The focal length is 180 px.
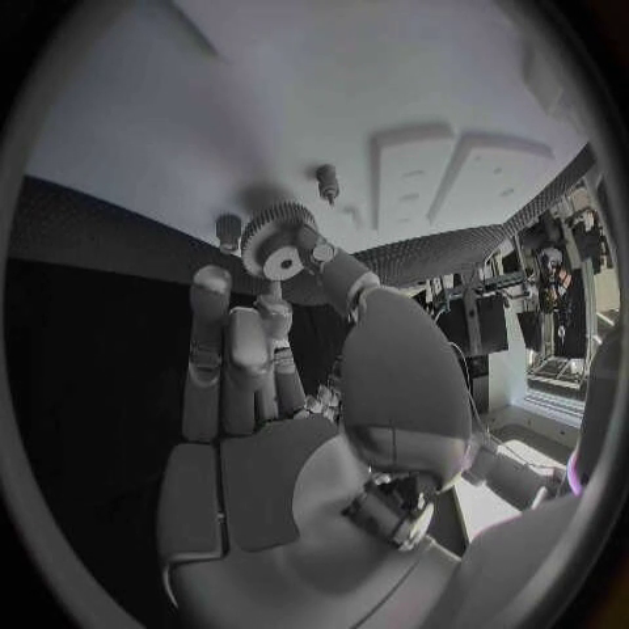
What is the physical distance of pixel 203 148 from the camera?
0.070 metres

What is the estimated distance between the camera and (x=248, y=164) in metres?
0.089

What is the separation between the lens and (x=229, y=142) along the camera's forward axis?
0.072 m

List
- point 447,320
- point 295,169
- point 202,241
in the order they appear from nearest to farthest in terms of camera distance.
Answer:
point 295,169
point 202,241
point 447,320

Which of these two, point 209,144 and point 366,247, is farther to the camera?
point 366,247

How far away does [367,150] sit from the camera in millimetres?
89

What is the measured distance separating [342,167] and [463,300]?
129.1cm

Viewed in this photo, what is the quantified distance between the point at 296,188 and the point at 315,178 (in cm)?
1.5

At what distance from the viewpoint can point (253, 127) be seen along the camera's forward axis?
0.068 metres

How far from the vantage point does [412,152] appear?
8.2 cm

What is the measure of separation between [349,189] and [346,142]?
0.042 meters

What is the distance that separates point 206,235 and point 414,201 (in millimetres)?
197

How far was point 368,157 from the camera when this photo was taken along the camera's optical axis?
9.5cm

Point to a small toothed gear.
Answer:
(277,244)

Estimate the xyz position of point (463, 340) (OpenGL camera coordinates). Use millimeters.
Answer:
(971, -130, -864)

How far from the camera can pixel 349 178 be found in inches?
4.46

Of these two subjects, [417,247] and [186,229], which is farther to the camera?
[417,247]

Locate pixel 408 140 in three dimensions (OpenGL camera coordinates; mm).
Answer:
(58, 82, -76)
